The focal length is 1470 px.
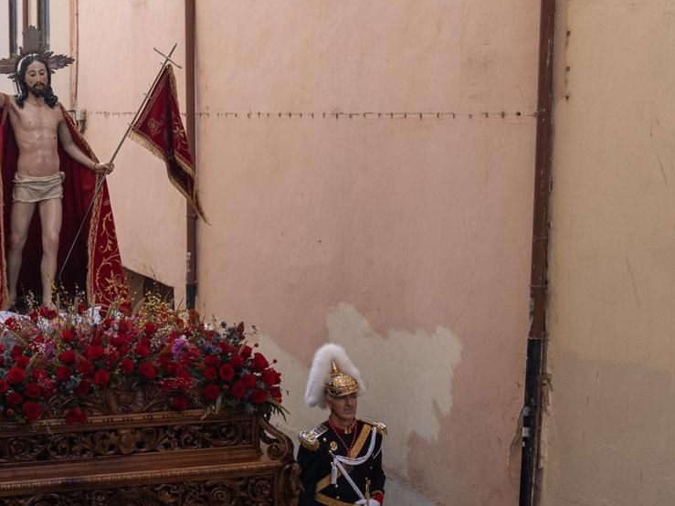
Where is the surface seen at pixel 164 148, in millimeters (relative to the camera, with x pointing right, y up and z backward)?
(-1202, 728, -10236)

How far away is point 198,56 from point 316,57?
2.65 metres

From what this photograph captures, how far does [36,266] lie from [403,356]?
9.17ft

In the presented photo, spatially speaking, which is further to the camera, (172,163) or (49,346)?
(172,163)

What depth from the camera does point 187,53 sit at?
1406 cm

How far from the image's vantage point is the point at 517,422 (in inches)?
350

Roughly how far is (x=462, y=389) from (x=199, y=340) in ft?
6.42

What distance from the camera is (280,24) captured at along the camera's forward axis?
1213 cm

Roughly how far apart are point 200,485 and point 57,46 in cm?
1154

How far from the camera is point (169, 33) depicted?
14.7m

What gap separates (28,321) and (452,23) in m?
3.33

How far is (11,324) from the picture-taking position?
8560 millimetres

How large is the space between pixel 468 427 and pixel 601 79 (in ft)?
8.04

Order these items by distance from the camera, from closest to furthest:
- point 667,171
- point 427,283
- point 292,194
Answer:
point 667,171 → point 427,283 → point 292,194

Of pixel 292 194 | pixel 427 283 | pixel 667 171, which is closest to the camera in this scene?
pixel 667 171

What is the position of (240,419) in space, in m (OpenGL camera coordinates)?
(-0.55, -0.95, -8.37)

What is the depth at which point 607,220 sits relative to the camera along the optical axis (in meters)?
8.17

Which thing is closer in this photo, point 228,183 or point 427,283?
point 427,283

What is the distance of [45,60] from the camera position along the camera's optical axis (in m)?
10.3

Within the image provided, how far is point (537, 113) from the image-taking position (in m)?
8.62

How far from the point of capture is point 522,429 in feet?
28.6

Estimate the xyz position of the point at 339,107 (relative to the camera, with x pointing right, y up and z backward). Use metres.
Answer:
(0.01, 1.09, -11.15)

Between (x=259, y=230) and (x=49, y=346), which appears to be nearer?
(x=49, y=346)
